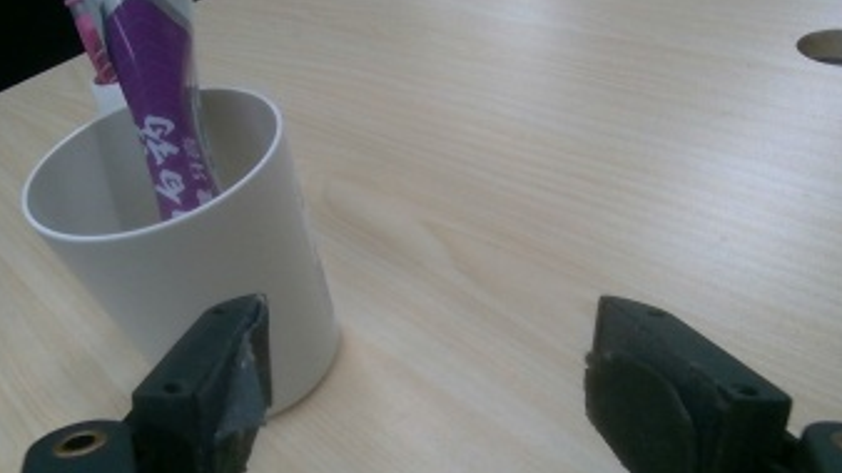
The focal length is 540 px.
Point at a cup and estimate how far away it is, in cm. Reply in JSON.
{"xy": [158, 270], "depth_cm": 14.1}
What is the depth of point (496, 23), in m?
0.41
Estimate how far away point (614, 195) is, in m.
0.26
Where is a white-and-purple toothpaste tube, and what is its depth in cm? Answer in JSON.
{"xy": [148, 28], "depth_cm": 14.4}
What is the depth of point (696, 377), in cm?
7.2
